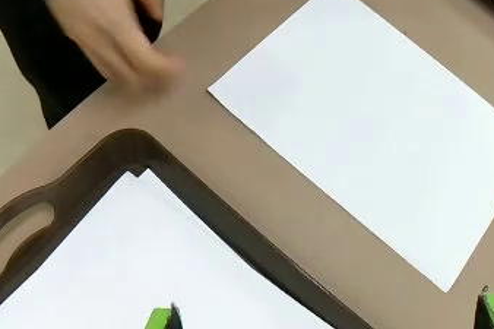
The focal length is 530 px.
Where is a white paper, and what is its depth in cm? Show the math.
Position in the image: (347, 98)
Opposite edges: (270, 35), (492, 218)
Apparent size = sqrt((492 - 270)^2 + (218 - 35)^2) = 288 px
Real size: about 29.5 cm
Depth = focal length * real size / apparent size = 530 * 29.5 / 288 = 54.3 cm
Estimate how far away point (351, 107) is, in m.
0.523
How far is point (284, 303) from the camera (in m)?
0.428
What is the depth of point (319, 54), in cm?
54.1
